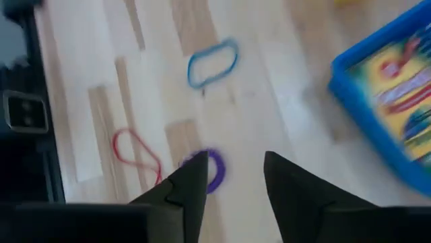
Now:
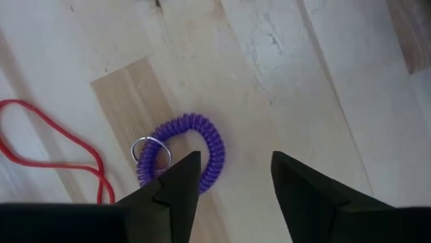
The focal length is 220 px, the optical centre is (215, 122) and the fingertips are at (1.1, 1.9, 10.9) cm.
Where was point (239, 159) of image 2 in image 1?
[234, 176]
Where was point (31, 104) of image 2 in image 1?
[133, 132]
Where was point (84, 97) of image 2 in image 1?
[160, 133]
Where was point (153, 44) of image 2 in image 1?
[198, 113]
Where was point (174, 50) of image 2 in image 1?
[207, 117]
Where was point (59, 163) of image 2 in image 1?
[139, 164]
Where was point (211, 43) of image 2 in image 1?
[226, 115]
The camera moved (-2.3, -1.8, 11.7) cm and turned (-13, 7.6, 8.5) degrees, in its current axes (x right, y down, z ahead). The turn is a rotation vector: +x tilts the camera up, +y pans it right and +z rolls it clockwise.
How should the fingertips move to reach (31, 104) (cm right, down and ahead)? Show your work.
In image 1: (133, 132)
Lens distortion: small
Without the rotation = (133, 132) rotated by (13, -7.6, -8.5) degrees = (96, 96)
Shift in x = 96 - 31 = 65 px
Pixels from centre = 96 - 215 = -119 px
Depth = (focal length × move right - pixels from centre × move ahead) / shift = (220 × (-2.3) - (-119) × 11.7) / 65 = (-506 - (-1392.3)) / 65 = 886.3 / 65 = 13.6 cm
Right of the camera ≈ -11.6 cm
Down from the camera ≈ -1.1 cm
Offset = (right, down, depth) - fingertips = (-11.6, -1.1, 13.6) - (1.1, 1.9, 10.9) = (-12.7, -3.0, 2.7) cm
Between the fingers? no
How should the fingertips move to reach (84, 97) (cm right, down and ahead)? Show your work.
In image 1: (160, 133)
Lens distortion: small
Without the rotation = (160, 133) rotated by (13, -7.6, -8.5) degrees = (126, 93)
Shift in x = 126 - 84 = 42 px
Pixels from centre = 126 - 215 = -89 px
Depth = (focal length × move right - pixels from centre × move ahead) / shift = (220 × (-2.3) - (-89) × 11.7) / 42 = (-506 - (-1041.3)) / 42 = 535.3 / 42 = 12.7 cm
Right of the camera = (x - centre x) × depth / focal length = (84 - 215) × 12.7 / 220 = -7.6 cm
Down from the camera = (y - centre y) × depth / focal length = (97 - 122) × 12.7 / 220 = -1.4 cm
Offset = (right, down, depth) - fingertips = (-7.6, -1.4, 12.7) - (1.1, 1.9, 10.9) = (-8.7, -3.3, 1.8) cm
Between the fingers? no
